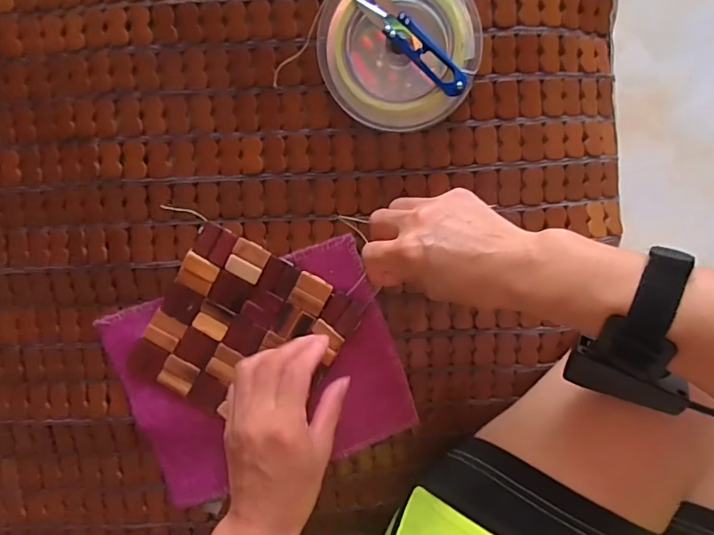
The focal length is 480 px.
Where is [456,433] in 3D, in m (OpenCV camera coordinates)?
(0.089, 0.146, 0.415)

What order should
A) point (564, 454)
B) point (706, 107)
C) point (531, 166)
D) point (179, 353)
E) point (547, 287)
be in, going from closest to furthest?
point (547, 287) → point (564, 454) → point (531, 166) → point (179, 353) → point (706, 107)

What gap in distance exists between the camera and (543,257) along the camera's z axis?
0.277 meters

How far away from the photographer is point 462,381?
1.310 ft

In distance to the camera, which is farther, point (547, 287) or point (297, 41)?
point (297, 41)

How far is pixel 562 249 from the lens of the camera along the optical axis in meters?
0.275

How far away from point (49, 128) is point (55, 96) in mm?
26

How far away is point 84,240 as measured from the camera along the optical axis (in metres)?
0.405

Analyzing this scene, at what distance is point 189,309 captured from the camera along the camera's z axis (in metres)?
0.399

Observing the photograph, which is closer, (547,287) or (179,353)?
(547,287)

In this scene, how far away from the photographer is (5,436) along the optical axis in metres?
0.442

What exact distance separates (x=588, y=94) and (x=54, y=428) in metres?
0.525

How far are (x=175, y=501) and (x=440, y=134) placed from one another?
0.378m

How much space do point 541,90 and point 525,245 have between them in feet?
0.475

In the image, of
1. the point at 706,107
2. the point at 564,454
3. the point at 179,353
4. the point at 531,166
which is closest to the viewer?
the point at 564,454

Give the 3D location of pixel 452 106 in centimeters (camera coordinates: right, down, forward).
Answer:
(7.3, -12.0, 35.5)

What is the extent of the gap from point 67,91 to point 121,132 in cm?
5.6

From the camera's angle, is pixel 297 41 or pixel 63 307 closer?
pixel 297 41

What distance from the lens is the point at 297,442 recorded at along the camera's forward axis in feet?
1.059

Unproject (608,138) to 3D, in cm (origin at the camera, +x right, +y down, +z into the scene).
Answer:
(20.4, -10.4, 37.1)

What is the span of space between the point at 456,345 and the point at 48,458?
368 millimetres

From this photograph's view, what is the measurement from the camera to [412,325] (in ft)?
1.278

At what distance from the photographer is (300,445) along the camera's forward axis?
1.061ft
